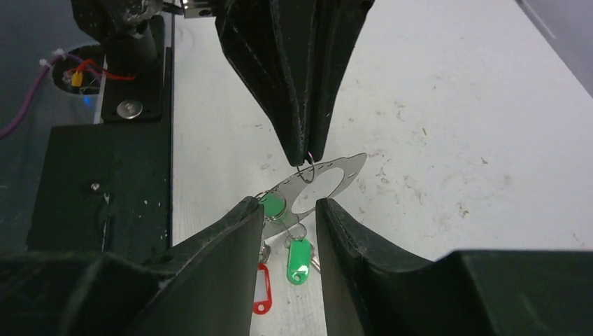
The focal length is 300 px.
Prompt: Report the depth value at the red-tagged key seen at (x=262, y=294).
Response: 30.5 cm

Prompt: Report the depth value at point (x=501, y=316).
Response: 3.0 cm

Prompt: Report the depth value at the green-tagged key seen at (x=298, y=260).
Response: 30.4 cm

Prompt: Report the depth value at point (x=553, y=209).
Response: 40.5 cm

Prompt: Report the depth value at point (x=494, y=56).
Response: 55.4 cm

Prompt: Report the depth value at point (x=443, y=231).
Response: 36.7 cm

